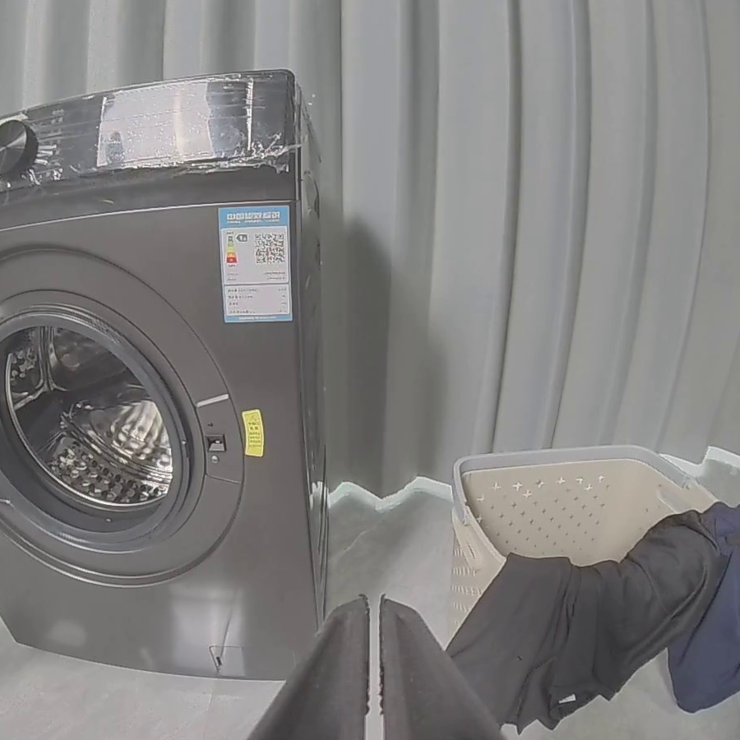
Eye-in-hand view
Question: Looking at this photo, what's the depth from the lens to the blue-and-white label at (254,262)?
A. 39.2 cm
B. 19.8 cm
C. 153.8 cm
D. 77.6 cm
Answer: A

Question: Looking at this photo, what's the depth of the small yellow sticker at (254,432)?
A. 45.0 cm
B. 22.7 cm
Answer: A

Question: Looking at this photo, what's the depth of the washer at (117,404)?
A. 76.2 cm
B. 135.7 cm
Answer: A

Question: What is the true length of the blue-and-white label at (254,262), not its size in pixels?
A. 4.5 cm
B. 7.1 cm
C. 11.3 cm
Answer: C

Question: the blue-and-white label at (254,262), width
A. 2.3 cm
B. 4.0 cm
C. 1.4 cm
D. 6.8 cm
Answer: D

